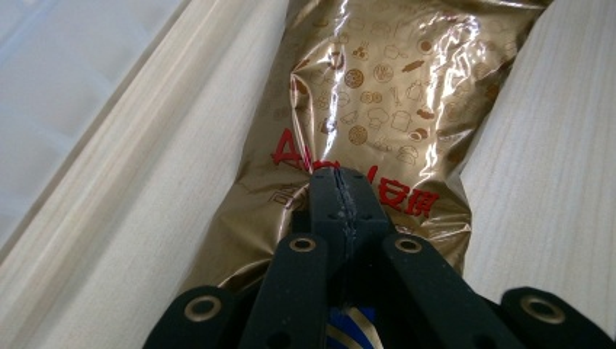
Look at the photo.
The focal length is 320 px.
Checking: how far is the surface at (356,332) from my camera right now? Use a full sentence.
Measured from the camera, the surface at (356,332) is 0.077 meters away.
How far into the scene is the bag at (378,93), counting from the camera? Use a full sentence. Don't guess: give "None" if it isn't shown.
The z-distance from the camera to the bag at (378,93) is 0.096 meters.
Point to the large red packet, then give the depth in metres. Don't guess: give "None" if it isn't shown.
None
